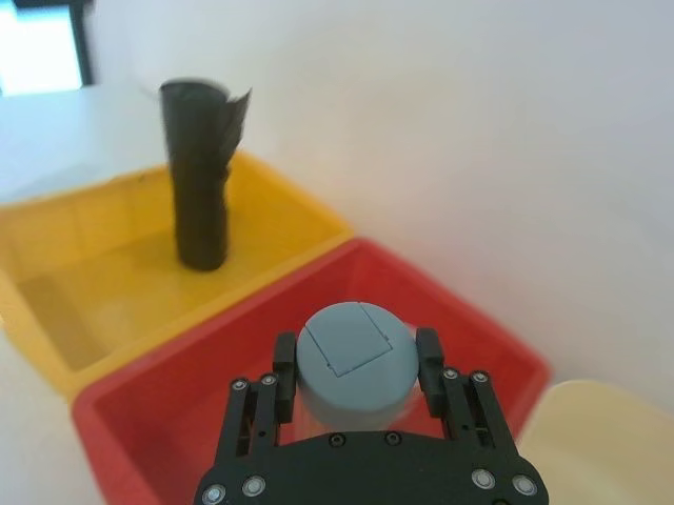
Which one's nearer, pixel (453, 390) or pixel (528, 31)?
(1) pixel (453, 390)
(2) pixel (528, 31)
1
dist pixel (182, 455) to pixel (19, 397)?
(1) 11 cm
(2) 7 cm
1
how far between pixel (26, 449) and pixel (389, 73)
(1) 68 cm
(2) 119 cm
(3) 39 cm
3
How far apart, point to point, are pixel (528, 31) and pixel (536, 189)?
(1) 6 cm
(2) 12 cm
2
Give the depth of pixel (389, 73) relative to the camera.
(1) 400 cm
(2) 184 cm
(3) 84 cm
(4) 39 cm
4
How far off is pixel (26, 449) from whoever took this picture?
(1) 37 cm
(2) 23 cm
(3) 59 cm
2
Is the gap between the camera and pixel (536, 189) smaller than 40 cm?
(1) No
(2) Yes
2
Could you estimate how far pixel (182, 455) is from the camera?
(1) 38 cm
(2) 58 cm
(3) 90 cm
(4) 24 cm
4
